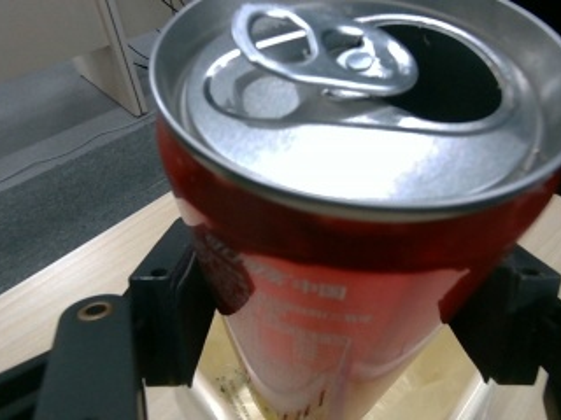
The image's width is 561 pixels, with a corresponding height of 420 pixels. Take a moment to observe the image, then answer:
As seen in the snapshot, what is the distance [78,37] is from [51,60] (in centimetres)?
12.1

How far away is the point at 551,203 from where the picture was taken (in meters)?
0.43

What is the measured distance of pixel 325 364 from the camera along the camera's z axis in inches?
2.89

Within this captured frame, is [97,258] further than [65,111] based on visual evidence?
No

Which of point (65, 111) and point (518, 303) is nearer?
point (518, 303)

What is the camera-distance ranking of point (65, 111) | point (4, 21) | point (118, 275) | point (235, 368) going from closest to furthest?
point (235, 368) < point (118, 275) < point (4, 21) < point (65, 111)

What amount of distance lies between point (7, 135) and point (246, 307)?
6.250 feet

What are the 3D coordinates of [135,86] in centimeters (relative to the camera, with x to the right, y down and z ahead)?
(-59.8, -51.3, 160.1)

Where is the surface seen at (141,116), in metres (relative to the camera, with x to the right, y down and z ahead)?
(-0.598, -0.404, 1.663)

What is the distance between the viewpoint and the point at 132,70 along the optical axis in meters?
1.56

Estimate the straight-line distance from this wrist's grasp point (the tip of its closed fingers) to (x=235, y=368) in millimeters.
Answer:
234

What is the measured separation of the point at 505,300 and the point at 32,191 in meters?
1.59

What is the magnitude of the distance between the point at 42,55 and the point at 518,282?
1592 millimetres

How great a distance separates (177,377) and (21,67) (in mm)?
1546

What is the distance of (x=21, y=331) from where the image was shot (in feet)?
1.14

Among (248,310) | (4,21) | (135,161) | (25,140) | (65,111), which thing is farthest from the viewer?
(65,111)

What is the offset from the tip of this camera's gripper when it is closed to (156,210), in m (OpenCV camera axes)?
(-0.155, -0.006, 0.328)

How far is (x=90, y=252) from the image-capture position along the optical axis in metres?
0.40

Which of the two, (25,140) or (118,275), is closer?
(118,275)

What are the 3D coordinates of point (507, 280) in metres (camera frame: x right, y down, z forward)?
(0.044, 0.014, 0.072)

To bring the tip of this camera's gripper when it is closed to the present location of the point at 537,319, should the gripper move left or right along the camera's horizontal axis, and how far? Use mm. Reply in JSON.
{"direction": "right", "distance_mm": 36}

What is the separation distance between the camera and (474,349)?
83 millimetres

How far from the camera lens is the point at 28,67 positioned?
1294mm

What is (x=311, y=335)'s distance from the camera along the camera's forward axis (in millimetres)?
66

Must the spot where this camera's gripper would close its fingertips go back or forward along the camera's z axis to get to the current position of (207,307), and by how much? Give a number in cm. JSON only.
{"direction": "back", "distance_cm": 2.5}

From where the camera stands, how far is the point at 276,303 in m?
0.06

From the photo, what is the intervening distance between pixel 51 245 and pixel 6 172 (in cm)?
45.1
